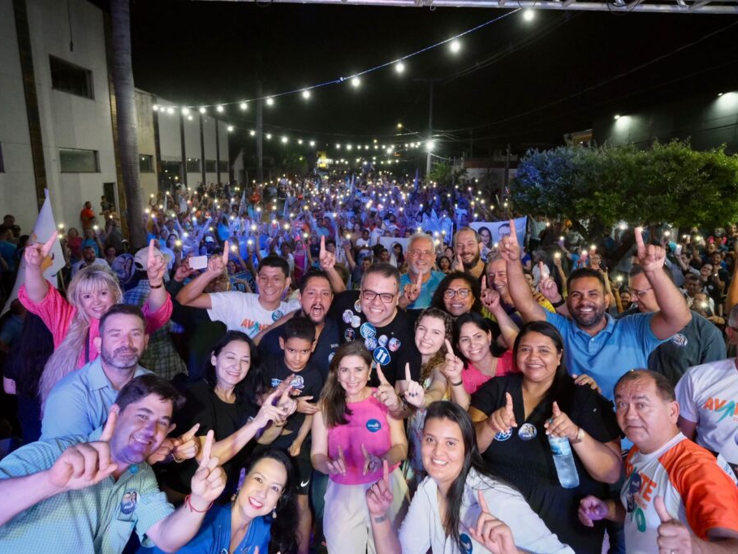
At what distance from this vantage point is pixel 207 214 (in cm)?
1386

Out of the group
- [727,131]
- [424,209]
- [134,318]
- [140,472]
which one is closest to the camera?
[140,472]

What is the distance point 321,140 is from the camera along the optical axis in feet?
145

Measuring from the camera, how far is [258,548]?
273 cm

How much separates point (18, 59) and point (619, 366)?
15.7m

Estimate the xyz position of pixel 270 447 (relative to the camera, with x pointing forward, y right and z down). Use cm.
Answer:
(324, -72, 125)

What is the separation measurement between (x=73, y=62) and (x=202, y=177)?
43.9ft

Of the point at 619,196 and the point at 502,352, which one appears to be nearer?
the point at 502,352

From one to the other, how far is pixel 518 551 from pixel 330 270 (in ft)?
9.92

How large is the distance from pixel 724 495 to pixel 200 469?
2.34 meters

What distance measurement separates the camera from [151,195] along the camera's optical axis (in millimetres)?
20313

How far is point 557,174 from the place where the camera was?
13.0 metres

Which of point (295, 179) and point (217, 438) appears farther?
point (295, 179)

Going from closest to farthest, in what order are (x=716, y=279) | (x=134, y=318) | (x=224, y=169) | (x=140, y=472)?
(x=140, y=472) → (x=134, y=318) → (x=716, y=279) → (x=224, y=169)

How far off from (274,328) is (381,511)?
1.89 metres

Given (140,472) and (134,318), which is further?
(134,318)

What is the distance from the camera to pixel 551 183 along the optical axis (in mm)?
13079

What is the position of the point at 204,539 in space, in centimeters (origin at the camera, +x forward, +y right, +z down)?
(240, -90, 143)

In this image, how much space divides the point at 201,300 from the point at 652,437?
3.69m

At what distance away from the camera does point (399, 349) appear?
372 cm

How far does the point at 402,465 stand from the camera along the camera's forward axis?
3.22 m

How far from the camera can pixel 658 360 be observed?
375 centimetres

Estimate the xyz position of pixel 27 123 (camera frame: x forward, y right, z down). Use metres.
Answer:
(12.26, -9.52, -4.29)
